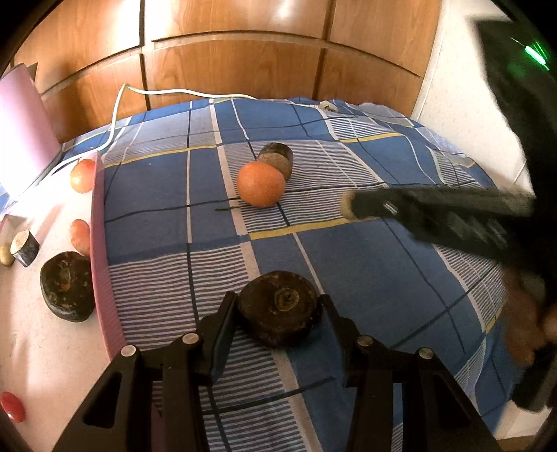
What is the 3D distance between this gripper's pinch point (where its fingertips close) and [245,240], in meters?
0.047

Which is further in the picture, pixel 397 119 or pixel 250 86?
pixel 397 119

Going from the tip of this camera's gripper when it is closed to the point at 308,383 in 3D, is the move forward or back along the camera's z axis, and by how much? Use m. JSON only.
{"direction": "back", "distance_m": 0.038}

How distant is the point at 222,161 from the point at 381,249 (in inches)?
7.19

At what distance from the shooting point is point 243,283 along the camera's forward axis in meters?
0.130

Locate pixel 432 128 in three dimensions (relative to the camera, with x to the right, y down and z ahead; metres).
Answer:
(0.500, -0.366, 0.475)

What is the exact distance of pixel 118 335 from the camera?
8.5 cm

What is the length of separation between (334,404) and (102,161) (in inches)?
13.81

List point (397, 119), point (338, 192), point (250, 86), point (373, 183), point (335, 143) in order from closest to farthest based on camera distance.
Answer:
point (338, 192)
point (373, 183)
point (335, 143)
point (250, 86)
point (397, 119)

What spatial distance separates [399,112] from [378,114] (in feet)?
0.563

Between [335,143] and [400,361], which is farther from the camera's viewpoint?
[335,143]

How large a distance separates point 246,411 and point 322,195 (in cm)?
18.2

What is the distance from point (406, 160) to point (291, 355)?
0.327 meters

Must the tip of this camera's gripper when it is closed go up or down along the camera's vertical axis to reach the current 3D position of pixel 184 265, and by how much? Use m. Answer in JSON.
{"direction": "up", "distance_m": 0.019}

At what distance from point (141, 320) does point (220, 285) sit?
56 millimetres

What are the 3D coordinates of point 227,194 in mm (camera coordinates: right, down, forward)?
(-44, -43, 184)

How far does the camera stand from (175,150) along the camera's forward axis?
0.227 m

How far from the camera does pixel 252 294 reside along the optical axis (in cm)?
10.5

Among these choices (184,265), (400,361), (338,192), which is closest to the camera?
(400,361)

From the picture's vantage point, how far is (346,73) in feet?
1.270

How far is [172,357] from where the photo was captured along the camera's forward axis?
2.41 inches

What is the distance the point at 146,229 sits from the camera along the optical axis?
0.148m

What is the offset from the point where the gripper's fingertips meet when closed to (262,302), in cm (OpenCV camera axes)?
(-0.7, -0.5, -2.8)

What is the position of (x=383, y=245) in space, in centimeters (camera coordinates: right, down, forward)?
(8.9, 0.3, 16.2)

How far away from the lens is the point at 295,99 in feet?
1.324

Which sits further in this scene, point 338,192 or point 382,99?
point 382,99

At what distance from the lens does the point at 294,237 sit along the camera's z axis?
0.159m
